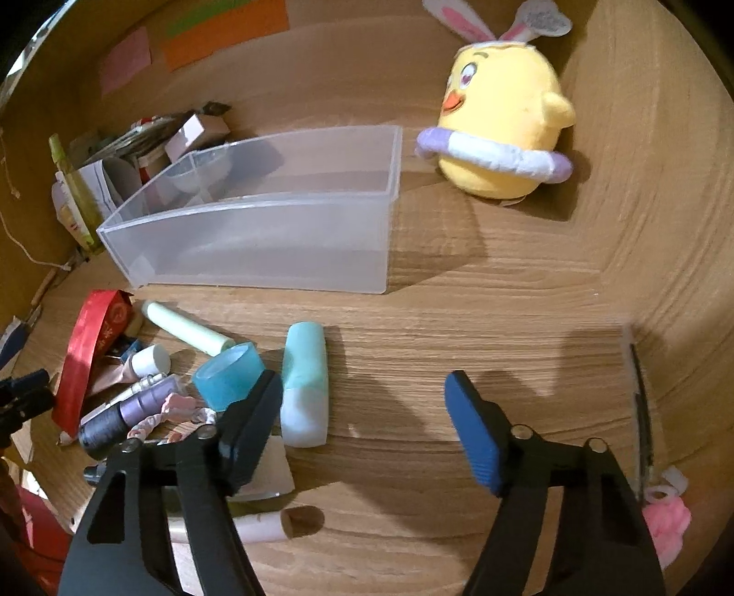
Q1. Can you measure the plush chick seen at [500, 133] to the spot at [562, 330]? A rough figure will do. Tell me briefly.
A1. Approximately 16 cm.

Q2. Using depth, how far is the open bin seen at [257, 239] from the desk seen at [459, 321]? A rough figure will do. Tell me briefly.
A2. Straight line: 14 cm.

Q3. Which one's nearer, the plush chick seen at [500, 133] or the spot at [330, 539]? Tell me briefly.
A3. Closer: the spot at [330, 539]

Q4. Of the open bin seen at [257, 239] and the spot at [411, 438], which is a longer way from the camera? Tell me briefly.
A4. That would be the open bin seen at [257, 239].

